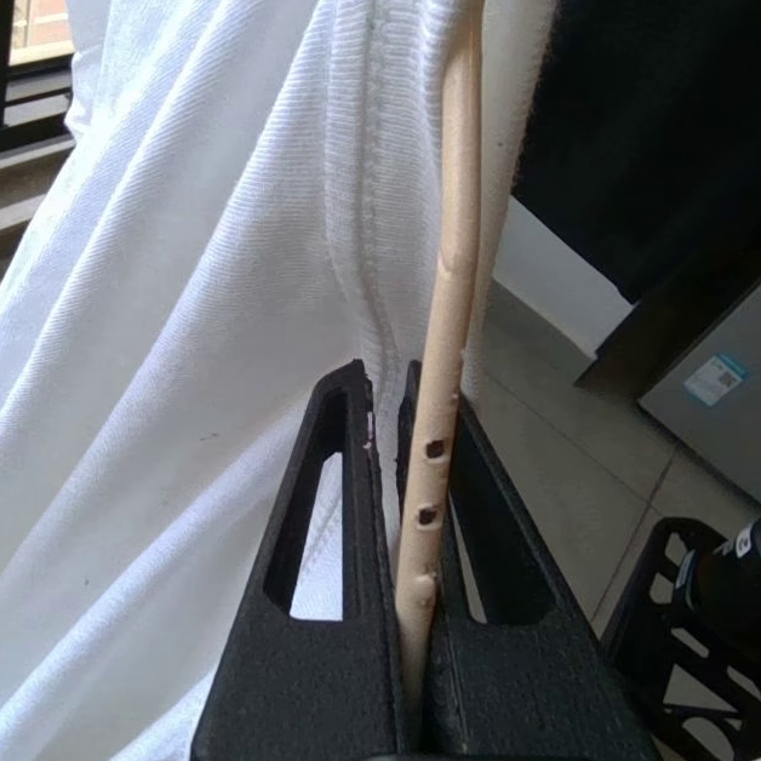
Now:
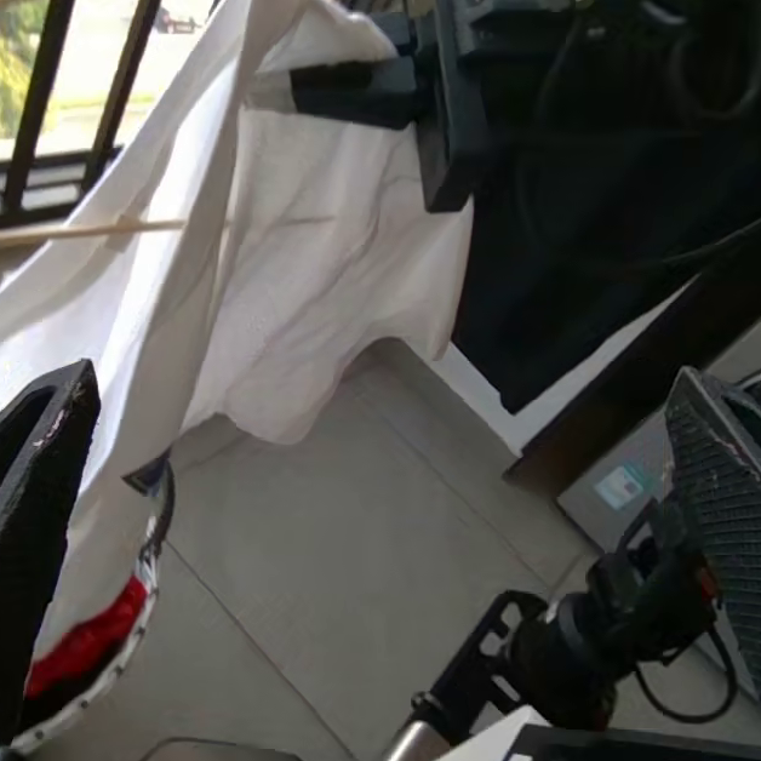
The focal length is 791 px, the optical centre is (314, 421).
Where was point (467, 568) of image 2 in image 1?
[553, 490]
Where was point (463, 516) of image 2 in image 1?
[540, 433]
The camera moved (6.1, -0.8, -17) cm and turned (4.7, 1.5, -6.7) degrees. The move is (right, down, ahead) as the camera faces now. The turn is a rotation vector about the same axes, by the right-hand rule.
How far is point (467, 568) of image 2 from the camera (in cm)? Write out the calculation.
Same point in image 1: (553, 490)
Lens distortion: small
Corrected for the turn = (553, 490) rotated by (-4.7, -1.5, 6.7) degrees = (520, 582)
Shift in x = 520 - 467 = 53 px
Pixels from centre = 520 - 314 = 206 px
Depth = (focal length · move right - pixels from centre · move ahead) / shift = (791 · 6.1 - 206 · (-17)) / 53 = (4825.1 - (-3502)) / 53 = 8327.1 / 53 = 157.1 cm
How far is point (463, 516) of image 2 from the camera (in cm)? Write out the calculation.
Same point in image 1: (540, 433)
Lens distortion: small
Corrected for the turn = (540, 433) rotated by (-4.7, -1.5, 6.7) degrees = (512, 523)
Shift in x = 512 - 463 = 49 px
Pixels from centre = 512 - 314 = 198 px
Depth = (focal length · move right - pixels from centre · move ahead) / shift = (791 · 6.1 - 198 · (-17)) / 49 = (4825.1 - (-3366)) / 49 = 8191.1 / 49 = 167.2 cm
